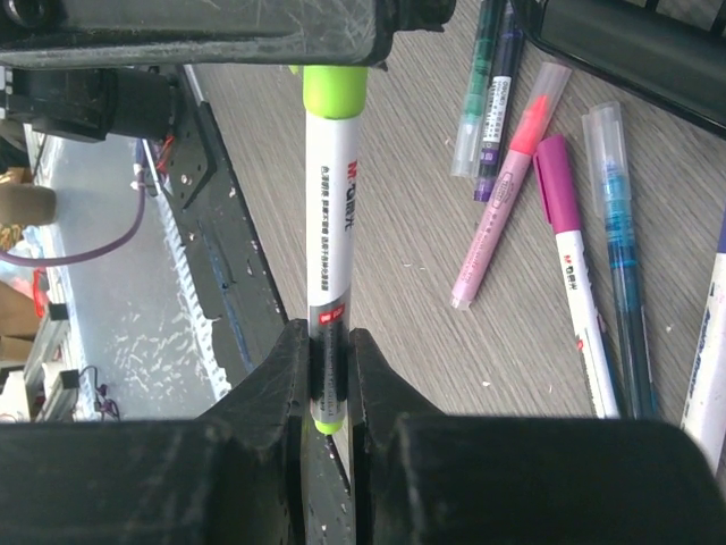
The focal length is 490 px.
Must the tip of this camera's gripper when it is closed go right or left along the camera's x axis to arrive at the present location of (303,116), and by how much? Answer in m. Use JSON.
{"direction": "left", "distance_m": 0.032}

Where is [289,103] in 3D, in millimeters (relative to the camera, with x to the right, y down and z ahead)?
(-53, -122, 356)

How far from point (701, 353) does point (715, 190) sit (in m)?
0.06

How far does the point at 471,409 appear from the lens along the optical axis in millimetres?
254

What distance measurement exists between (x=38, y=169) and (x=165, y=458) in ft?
3.49

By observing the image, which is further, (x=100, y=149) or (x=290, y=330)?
(x=100, y=149)

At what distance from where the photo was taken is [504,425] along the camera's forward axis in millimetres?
34

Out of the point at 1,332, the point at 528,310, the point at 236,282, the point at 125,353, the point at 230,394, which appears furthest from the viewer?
the point at 1,332

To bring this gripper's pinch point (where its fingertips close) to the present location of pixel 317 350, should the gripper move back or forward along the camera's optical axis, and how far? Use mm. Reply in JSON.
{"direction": "back", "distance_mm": 28}

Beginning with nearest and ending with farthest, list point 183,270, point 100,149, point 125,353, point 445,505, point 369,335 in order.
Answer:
1. point 445,505
2. point 369,335
3. point 183,270
4. point 125,353
5. point 100,149

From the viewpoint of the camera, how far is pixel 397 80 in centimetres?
28.5

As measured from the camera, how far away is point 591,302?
0.21 metres

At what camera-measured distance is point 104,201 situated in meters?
0.63

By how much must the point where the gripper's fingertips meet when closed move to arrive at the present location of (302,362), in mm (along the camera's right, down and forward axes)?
(-4, 1, -38)

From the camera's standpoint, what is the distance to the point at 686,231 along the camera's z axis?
0.618 ft

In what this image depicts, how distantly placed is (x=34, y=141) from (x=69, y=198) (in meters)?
0.28

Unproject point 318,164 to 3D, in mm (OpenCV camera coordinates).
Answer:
(-8, -20, 92)

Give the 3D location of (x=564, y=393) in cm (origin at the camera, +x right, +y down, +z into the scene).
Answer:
(9.0, 5.4, 22.1)

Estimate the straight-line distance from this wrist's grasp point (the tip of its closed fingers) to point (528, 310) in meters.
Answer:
0.12

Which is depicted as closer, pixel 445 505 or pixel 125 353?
pixel 445 505

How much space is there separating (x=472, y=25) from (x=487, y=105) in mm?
46

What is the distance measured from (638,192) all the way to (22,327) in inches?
144.08

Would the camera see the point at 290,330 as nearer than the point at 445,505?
No

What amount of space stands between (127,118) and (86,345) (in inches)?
15.88

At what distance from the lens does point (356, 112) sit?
88mm

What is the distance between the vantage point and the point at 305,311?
0.35 meters

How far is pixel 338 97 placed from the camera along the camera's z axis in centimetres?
8.5
